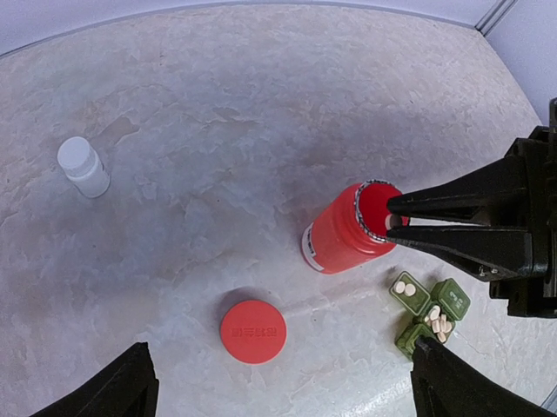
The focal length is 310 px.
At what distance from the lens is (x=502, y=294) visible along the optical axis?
0.144 m

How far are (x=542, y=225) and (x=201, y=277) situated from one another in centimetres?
24.0

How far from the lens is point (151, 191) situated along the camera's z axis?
262 mm

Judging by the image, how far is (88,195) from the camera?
0.783 feet

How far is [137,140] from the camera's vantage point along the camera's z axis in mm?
276

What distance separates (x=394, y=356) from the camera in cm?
25.6

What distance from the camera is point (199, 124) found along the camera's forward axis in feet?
0.971

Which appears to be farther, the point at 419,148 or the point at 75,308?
the point at 419,148

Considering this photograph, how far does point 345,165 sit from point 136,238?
217 mm

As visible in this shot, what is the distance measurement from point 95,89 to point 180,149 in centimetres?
13.7

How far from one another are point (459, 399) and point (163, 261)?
9.22 inches

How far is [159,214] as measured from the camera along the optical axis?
25.7 cm

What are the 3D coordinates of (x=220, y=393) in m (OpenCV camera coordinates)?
(-0.048, 0.151, 0.217)

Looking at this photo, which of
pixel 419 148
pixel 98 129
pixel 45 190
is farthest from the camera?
pixel 419 148

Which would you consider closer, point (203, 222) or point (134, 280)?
point (134, 280)

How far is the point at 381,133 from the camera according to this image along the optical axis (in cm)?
34.4

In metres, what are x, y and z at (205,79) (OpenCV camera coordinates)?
(-0.082, -0.145, 0.318)

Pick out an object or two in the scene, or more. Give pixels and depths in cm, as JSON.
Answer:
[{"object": "open red plastic bottle", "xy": [344, 236], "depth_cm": 19.3}]
